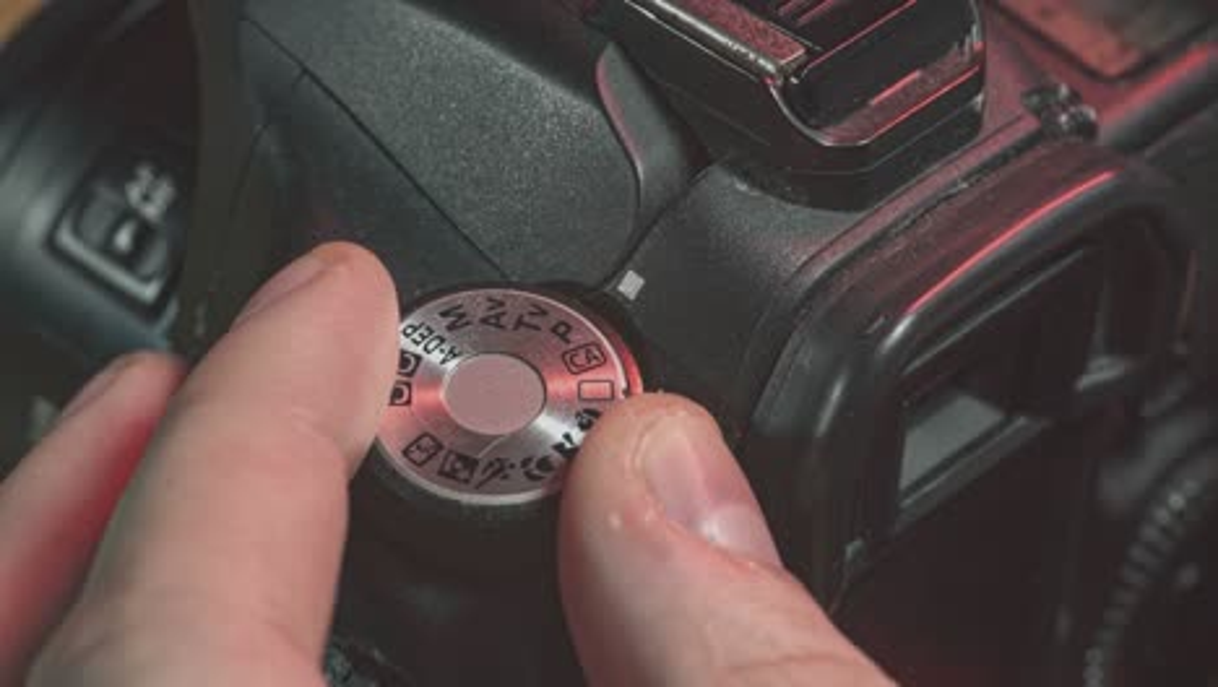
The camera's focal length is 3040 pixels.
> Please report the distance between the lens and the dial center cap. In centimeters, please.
23.2 centimetres
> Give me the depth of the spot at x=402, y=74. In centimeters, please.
25.4 centimetres
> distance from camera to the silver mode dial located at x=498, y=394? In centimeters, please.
23.2 centimetres
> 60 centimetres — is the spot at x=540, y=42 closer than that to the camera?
yes
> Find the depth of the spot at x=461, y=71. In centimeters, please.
25.1 centimetres
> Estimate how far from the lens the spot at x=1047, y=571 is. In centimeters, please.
27.2 centimetres
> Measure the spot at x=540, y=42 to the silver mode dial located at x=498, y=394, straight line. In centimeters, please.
3.3 centimetres
